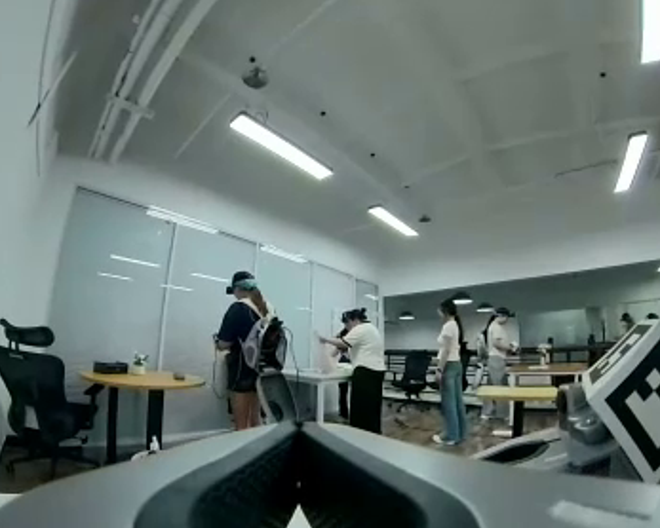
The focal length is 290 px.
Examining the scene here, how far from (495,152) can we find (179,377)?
4.61 metres

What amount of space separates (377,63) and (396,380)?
4.38 meters

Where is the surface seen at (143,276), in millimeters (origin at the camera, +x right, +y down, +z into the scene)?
(-1749, 92, 2367)

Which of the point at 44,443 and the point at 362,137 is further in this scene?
the point at 362,137

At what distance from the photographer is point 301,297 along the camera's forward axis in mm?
3928

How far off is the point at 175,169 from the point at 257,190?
3.663 feet

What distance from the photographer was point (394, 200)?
4.71 m

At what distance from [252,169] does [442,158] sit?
262.3 centimetres

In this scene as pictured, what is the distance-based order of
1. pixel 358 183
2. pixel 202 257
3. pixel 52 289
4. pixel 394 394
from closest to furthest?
pixel 52 289
pixel 202 257
pixel 358 183
pixel 394 394

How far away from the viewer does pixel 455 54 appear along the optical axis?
7.795 ft

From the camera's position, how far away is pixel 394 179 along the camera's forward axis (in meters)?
4.43

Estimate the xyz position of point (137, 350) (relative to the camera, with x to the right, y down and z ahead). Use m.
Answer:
(-1.742, 0.775, 2.190)

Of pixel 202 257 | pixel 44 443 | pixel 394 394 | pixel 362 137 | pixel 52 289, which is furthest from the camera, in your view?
pixel 394 394

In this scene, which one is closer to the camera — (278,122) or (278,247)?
(278,122)

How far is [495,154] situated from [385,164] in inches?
61.94

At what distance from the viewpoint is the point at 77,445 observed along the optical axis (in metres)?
1.37

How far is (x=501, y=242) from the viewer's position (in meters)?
4.80

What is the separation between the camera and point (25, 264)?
5.007 feet

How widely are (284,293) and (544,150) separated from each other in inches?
164.37

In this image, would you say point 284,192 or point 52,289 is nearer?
point 52,289

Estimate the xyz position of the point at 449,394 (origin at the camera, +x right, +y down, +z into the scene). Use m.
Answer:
(1.276, 1.329, 2.742)

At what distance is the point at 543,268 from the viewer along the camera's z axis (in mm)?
4348

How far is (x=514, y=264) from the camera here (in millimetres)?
4605
